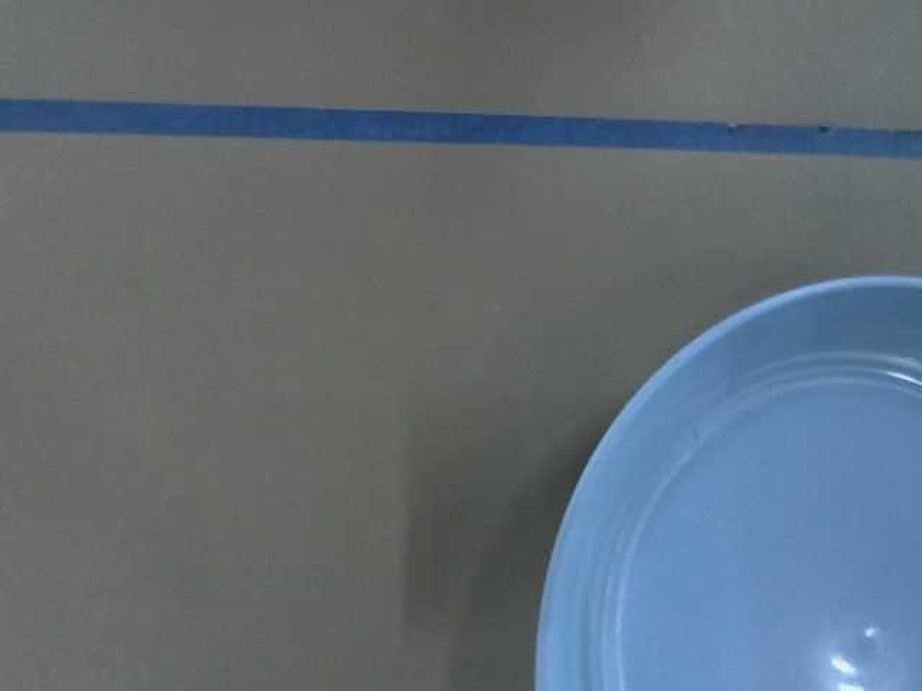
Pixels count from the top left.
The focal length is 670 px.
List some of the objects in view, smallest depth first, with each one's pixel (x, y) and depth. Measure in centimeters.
1. light blue plate: [751, 518]; 19.0 cm
2. blue tape strip: [16, 115]; 19.0 cm

